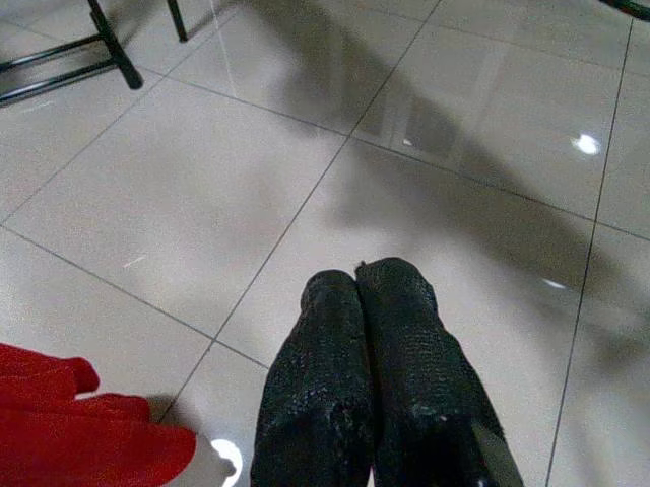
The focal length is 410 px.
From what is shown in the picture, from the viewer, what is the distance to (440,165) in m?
0.88

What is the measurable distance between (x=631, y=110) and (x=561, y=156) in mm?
231

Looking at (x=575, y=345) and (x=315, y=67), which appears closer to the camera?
(x=575, y=345)

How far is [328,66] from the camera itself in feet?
3.41

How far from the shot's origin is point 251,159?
89.5cm

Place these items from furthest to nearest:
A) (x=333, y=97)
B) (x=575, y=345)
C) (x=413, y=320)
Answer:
(x=333, y=97) → (x=575, y=345) → (x=413, y=320)

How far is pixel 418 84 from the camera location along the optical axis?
1.00 m

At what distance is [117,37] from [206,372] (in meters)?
0.99

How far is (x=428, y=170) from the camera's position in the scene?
0.87 metres

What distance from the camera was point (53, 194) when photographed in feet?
2.83

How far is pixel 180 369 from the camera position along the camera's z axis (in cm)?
66.9

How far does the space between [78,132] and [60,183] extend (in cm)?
14.5

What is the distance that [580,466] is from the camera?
587 millimetres

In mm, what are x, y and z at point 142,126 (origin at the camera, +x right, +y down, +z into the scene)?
(-420, -265, 946)

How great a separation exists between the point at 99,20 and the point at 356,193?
0.78 metres

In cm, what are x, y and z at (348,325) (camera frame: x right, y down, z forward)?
(0.5, 1.5, 6.9)

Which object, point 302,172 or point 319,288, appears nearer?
point 319,288

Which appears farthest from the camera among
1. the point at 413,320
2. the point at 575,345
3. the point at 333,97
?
the point at 333,97

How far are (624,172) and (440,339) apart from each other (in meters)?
1.01

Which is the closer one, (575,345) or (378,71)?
(575,345)

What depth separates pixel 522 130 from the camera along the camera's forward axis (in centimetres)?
91.3

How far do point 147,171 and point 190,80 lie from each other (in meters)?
0.29

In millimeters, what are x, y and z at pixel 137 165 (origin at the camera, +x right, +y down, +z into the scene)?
(-406, -162, 891)
